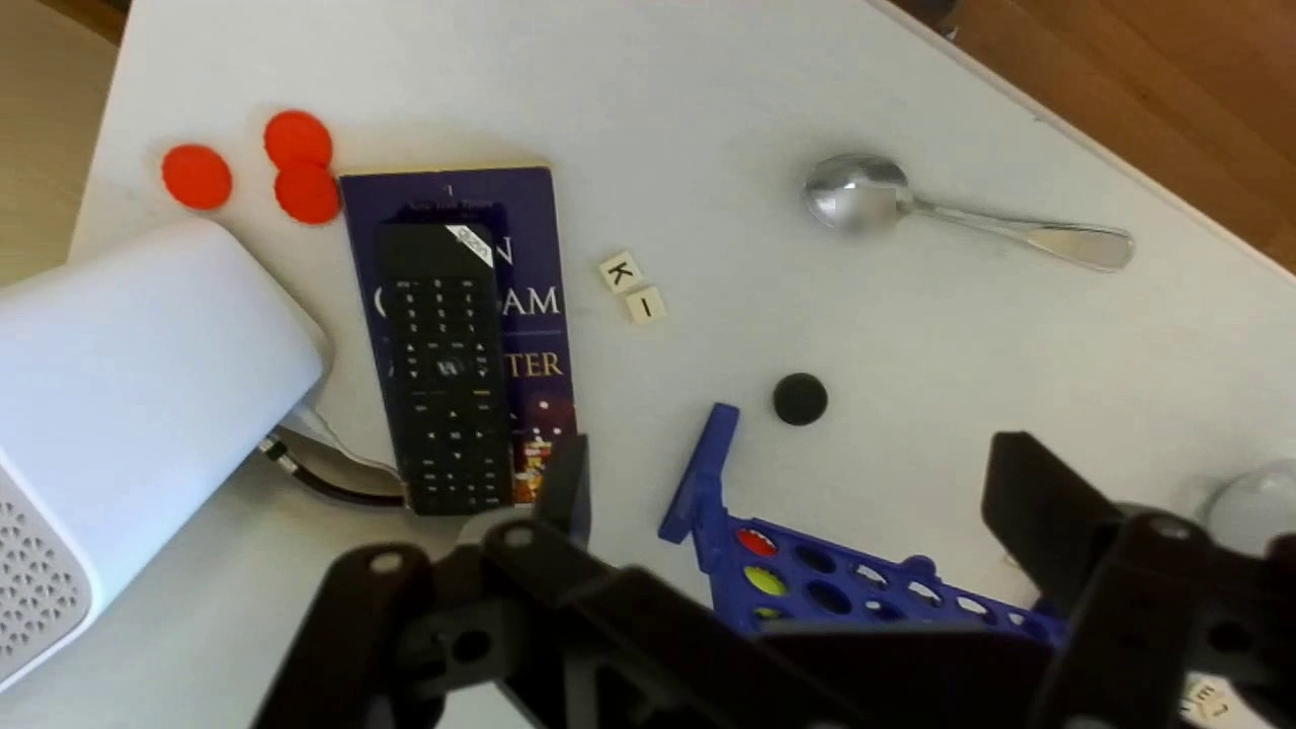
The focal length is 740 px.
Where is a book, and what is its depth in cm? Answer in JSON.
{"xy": [534, 305], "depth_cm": 38.8}
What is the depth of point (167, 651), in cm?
50.4
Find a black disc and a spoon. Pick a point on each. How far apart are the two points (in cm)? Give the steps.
Black disc: pixel (800, 398), depth ≈ 43.8 cm
Spoon: pixel (971, 218), depth ≈ 39.8 cm
Offset across the image ≈ 12.9 cm
Depth offset = 43.8 − 39.8 = 4.0 cm
Distance = √(offset across the image² + depth offset²) = √(12.9² + 4.0²) = 13.5 cm
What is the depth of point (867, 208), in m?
0.374
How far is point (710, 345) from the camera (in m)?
0.429
